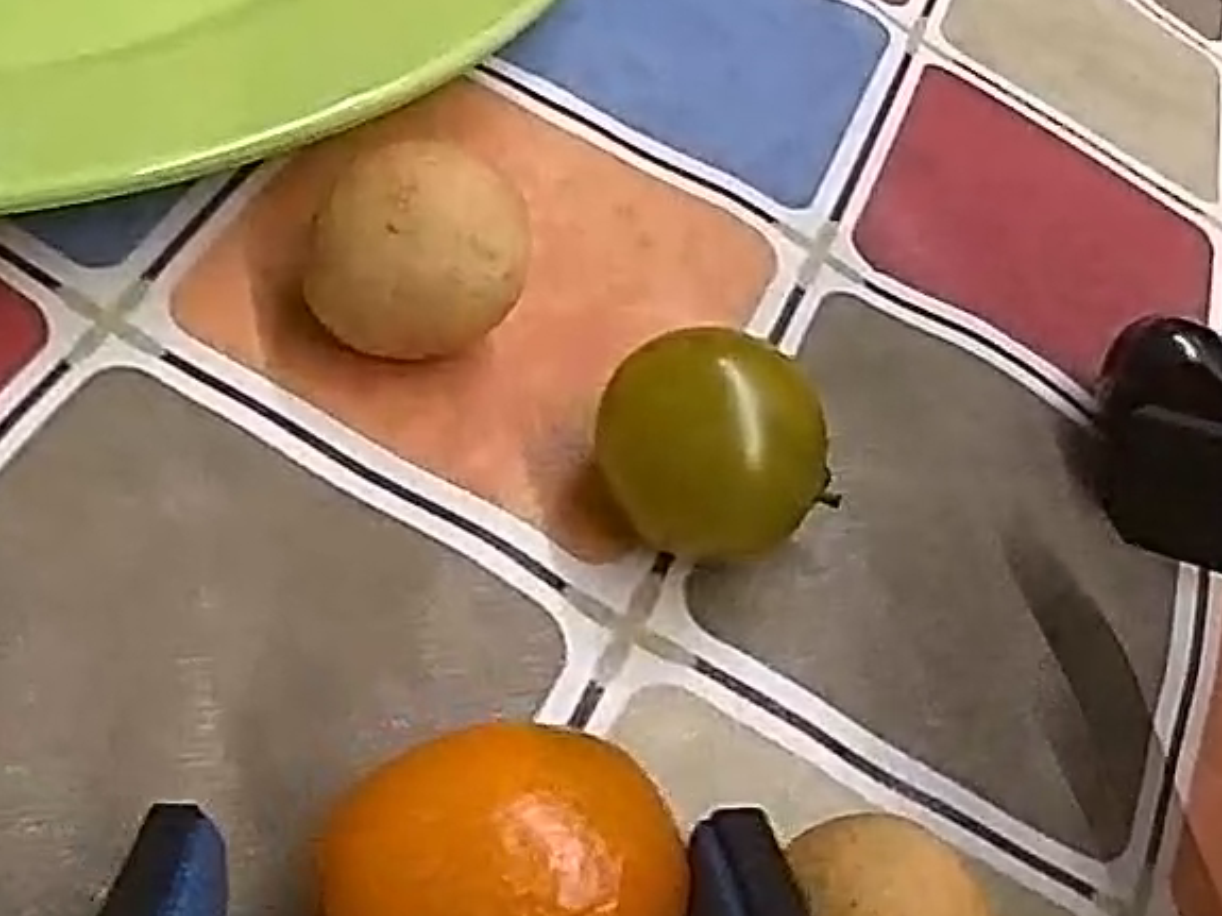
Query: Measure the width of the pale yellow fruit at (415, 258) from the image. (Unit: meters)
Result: 0.027 meters
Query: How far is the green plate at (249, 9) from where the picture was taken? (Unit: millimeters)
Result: 190 millimeters
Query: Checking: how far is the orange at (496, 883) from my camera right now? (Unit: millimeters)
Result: 109 millimeters
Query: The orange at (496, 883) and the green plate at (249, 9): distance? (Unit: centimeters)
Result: 14.0 centimeters
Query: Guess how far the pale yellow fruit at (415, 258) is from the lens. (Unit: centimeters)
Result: 15.3 centimeters
